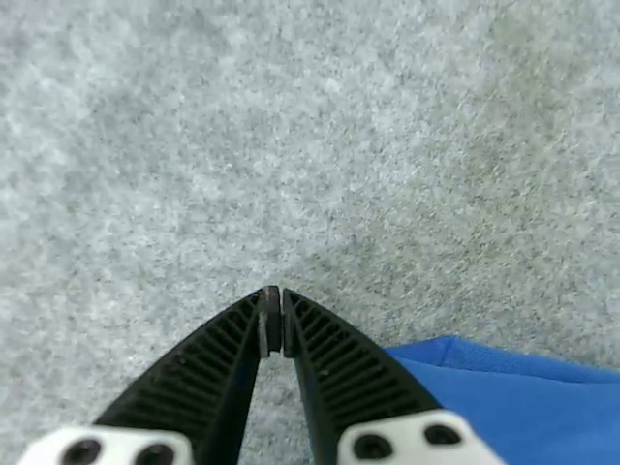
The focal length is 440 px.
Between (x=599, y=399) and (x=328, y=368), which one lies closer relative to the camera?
(x=328, y=368)

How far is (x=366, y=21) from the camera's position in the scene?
131 millimetres

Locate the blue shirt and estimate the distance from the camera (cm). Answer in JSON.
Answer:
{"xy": [504, 397], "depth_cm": 13.1}

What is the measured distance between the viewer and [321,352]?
0.317ft

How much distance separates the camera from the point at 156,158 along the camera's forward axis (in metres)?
0.131

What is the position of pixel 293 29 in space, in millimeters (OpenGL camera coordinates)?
(-2, 58, -130)

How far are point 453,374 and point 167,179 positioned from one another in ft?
0.338

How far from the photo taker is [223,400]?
0.278ft

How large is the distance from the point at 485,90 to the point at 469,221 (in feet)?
0.136

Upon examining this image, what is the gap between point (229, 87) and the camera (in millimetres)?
130

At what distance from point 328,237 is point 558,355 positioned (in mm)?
93

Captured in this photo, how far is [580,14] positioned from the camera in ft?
0.449

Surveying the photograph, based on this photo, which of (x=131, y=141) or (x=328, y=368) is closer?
(x=328, y=368)

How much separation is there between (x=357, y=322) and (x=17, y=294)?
0.105m

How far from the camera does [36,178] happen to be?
0.421ft

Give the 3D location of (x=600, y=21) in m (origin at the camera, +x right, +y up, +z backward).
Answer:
(0.095, 0.064, -0.138)

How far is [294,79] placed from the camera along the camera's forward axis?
13.2cm
